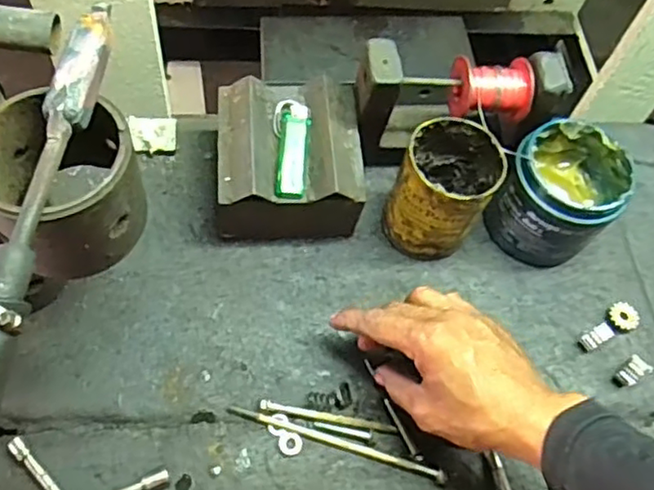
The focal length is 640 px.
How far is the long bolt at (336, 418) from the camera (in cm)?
49.1
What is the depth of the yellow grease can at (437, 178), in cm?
54.1
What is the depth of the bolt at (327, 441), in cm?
48.2
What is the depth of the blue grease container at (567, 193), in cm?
55.1
